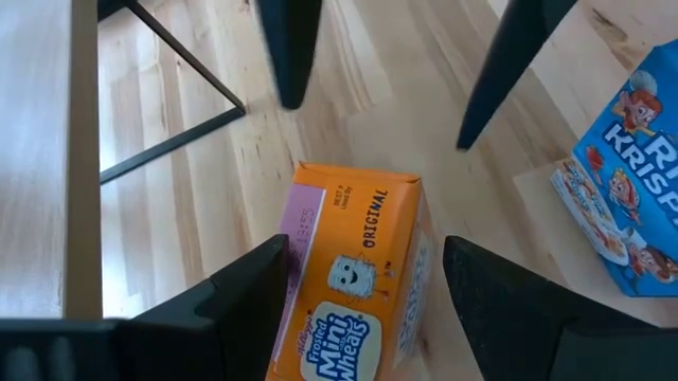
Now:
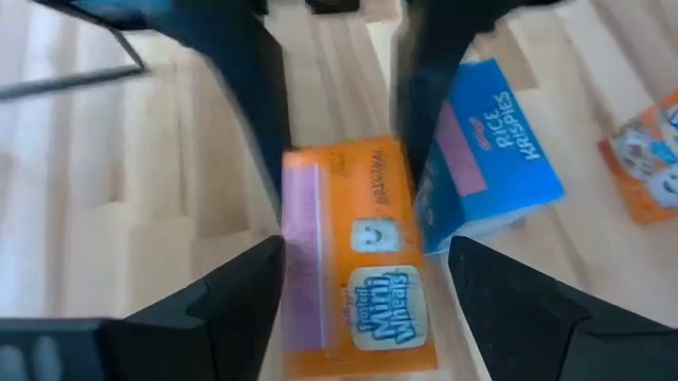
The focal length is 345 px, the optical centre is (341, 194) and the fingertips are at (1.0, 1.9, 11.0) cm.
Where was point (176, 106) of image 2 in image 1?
[283, 142]
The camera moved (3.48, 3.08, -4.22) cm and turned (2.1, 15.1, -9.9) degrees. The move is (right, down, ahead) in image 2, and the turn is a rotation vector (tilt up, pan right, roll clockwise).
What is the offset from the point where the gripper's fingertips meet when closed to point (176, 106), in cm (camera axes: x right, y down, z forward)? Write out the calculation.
In image 1: (283, 142)
Lens distortion: small
With the camera's turn undone = (283, 142) rotated by (-2.1, -15.1, 9.9) degrees = (194, 133)
Parallax in y = 133 - 106 = 27 px
Pixels from centre = 133 - 194 = -61 px
Depth = (focal length * move down - pixels from centre * move ahead) / parallax = (345 * 3.08 - (-61) * (-4.22)) / 27 = (1062.6 - 257.42) / 27 = 805.18 / 27 = 29.8 cm
Right of the camera = (x - centre x) * depth / focal length = (176 - 341) * 29.8 / 345 = -14.3 cm
Down from the camera = (y - centre y) * depth / focal length = (106 - 194) * 29.8 / 345 = -7.6 cm
Offset = (right, down, depth) - fingertips = (-14.3, -7.6, 29.8) - (1.0, 1.9, 11.0) = (-15.3, -9.5, 18.8) cm
Between the fingers? no
